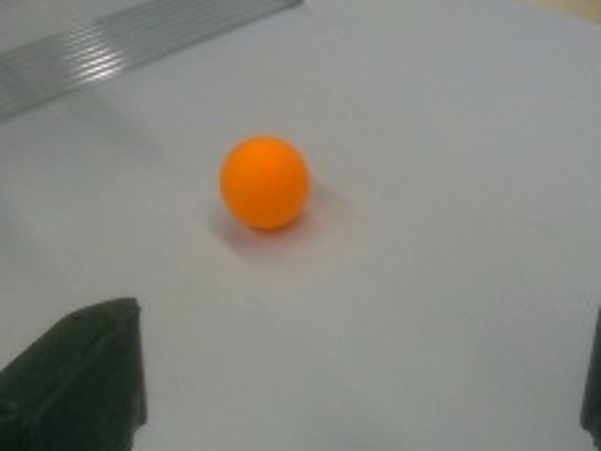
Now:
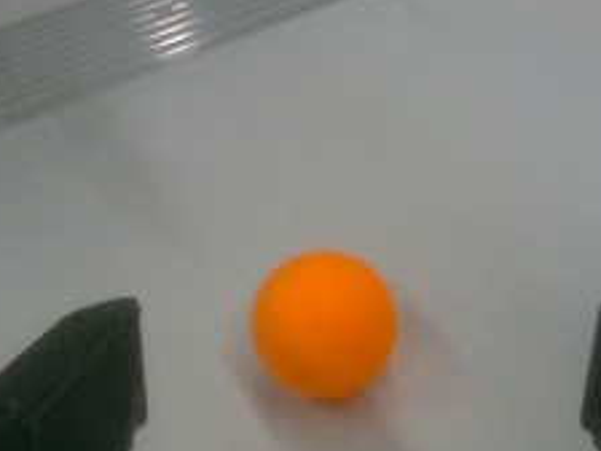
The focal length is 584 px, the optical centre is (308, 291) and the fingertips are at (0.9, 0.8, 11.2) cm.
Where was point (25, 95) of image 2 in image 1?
[34, 92]
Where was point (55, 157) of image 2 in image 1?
[64, 128]
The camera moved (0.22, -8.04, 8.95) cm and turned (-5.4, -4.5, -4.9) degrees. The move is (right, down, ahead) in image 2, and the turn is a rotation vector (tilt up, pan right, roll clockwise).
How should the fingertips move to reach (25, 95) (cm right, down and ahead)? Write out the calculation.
Match in image 1: (34, 92)
Lens distortion: small
Without the rotation = (34, 92) rotated by (5.4, 4.5, 4.9) degrees = (99, 15)
Shift in y = 15 - 95 = -80 px
Pixels from centre = 15 - 291 = -276 px
Depth = (focal length * move down - pixels from centre * move ahead) / shift = (584 * (-8.04) - (-276) * 8.95) / (-80) = (-4695.36 - (-2470.2)) / (-80) = -2225.16 / (-80) = 27.8 cm
Right of the camera ~ -13.6 cm
Down from the camera ~ -9.5 cm
From the fingertips = (right, down, depth) - fingertips = (-13.6, -9.5, 27.8) - (0.9, 0.8, 11.2) = (-14.5, -10.3, 16.6) cm
Would closing now pinch that exact spot? no
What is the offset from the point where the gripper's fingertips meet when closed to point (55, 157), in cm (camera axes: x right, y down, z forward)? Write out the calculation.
Match in image 1: (64, 128)
Lens distortion: small
Without the rotation = (64, 128) rotated by (5.4, 4.5, 4.9) degrees = (126, 54)
Shift in y = 54 - 157 = -103 px
Pixels from centre = 54 - 291 = -237 px
Depth = (focal length * move down - pixels from centre * move ahead) / shift = (584 * (-8.04) - (-237) * 8.95) / (-103) = (-4695.36 - (-2121.15)) / (-103) = -2574.21 / (-103) = 25.0 cm
Right of the camera = (x - centre x) * depth / focal length = (55 - 308) * 25.0 / 584 = -10.8 cm
Down from the camera = (y - centre y) * depth / focal length = (157 - 291) * 25.0 / 584 = -5.7 cm
From the fingertips = (right, down, depth) - fingertips = (-10.8, -5.7, 25.0) - (0.9, 0.8, 11.2) = (-11.7, -6.5, 13.8) cm
Would closing now pinch that exact spot? no
